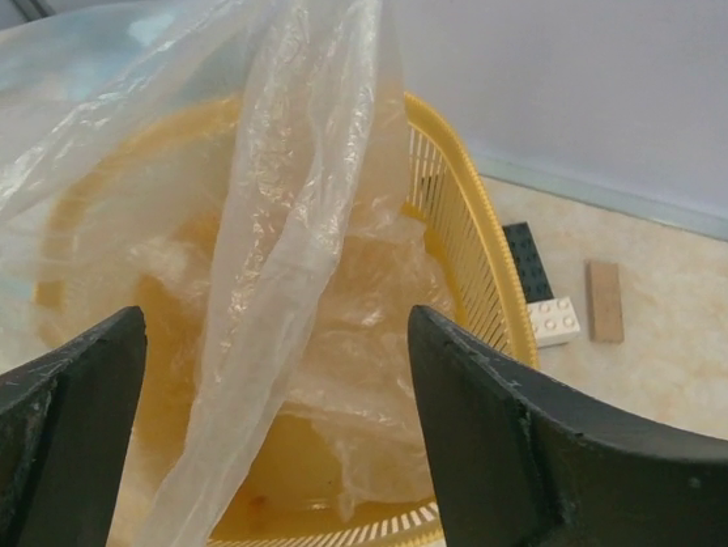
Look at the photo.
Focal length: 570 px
**Question:** Tell me how much farther the gripper must advance to line up with the trash bag at (145, 155).
**Answer:** About 18.8 centimeters, forward only.

**Question:** Left of the end effector or right of it, where's the trash bag at (145, 155)?
**Answer:** Pretty sure it's left.

